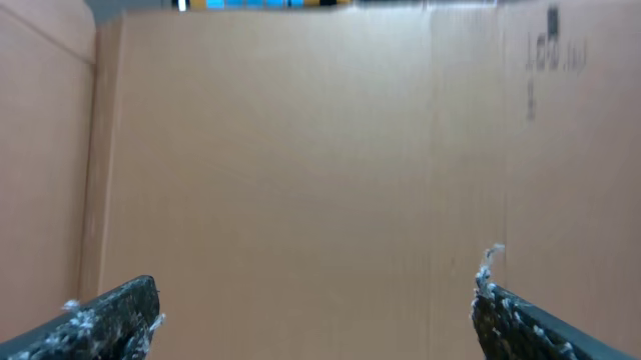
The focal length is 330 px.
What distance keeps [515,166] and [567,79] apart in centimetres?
20.0

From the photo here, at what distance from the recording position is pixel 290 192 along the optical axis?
0.65m

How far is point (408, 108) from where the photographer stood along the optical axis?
64.5cm

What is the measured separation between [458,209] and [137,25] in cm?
76.8

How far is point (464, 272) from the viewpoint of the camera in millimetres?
615

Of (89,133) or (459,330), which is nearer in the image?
(459,330)

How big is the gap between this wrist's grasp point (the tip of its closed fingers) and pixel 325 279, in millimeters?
555

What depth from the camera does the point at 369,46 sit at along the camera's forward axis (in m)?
0.66

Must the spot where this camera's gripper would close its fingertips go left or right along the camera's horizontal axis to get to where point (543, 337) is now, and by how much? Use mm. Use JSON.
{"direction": "right", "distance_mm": 47}

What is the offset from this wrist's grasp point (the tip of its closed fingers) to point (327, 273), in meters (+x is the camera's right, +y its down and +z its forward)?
(0.012, 0.146, 0.534)

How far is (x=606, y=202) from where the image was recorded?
1.992 feet

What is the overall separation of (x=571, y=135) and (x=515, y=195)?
15.9cm

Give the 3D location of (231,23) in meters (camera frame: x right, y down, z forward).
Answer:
(-0.188, -0.331, 0.679)

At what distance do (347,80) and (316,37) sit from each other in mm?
110

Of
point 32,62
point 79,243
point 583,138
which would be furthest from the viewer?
point 79,243

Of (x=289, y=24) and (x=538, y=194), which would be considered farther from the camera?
(x=289, y=24)

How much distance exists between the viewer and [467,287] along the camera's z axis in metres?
0.61

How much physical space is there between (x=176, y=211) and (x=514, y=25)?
769 millimetres

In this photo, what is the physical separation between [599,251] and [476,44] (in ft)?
1.50

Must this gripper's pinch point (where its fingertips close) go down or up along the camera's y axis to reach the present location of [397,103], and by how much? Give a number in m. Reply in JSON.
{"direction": "up", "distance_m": 0.188}

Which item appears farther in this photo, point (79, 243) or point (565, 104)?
point (79, 243)

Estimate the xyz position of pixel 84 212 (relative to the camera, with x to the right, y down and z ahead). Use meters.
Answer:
(-0.491, 0.066, 0.668)

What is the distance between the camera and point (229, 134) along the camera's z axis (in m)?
0.66

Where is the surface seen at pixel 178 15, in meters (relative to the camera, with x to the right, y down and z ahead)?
(-0.304, -0.353, 0.688)

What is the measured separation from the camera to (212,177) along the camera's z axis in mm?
657

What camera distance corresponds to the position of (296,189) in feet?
2.12

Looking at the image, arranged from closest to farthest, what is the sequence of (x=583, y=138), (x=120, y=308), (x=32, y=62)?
(x=120, y=308), (x=32, y=62), (x=583, y=138)
